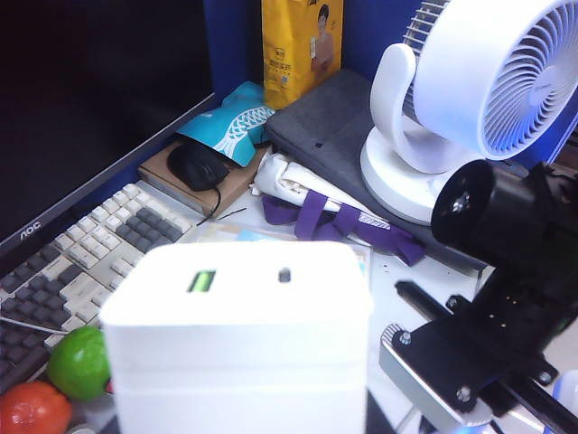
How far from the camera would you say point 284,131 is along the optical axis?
682 millimetres

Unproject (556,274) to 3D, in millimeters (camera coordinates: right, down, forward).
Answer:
(169, 37, 267)

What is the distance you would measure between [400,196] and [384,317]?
0.571 ft

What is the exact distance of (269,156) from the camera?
70.7cm

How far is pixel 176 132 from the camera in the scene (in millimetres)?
745

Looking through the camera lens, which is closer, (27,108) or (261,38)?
(27,108)

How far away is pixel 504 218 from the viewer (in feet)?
0.824

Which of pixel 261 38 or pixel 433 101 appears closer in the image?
pixel 433 101

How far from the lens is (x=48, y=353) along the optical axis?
48.6cm

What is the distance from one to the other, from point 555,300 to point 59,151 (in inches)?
18.12

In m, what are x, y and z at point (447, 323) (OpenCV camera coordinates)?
(0.113, 0.079, 0.309)

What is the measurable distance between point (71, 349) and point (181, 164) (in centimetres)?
34.3

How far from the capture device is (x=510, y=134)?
1.667 feet

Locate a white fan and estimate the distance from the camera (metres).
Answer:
[488, 80], 0.424 metres

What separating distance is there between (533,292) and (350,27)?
2.271 feet

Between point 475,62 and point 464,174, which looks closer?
point 464,174

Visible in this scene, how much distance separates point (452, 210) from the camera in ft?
0.935

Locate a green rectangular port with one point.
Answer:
(200, 281)

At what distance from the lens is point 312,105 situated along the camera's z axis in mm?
745
